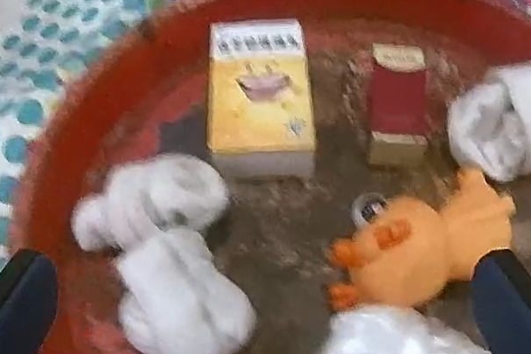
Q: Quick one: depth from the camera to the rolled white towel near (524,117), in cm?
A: 24.2 cm
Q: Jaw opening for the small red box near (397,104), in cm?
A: 3.2 cm
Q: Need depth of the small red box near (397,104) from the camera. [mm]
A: 270 mm
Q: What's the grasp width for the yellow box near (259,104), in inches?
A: 2.1 in
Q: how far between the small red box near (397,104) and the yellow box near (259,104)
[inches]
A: 2.8 in
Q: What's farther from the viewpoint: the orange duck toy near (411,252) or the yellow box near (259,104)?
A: the yellow box
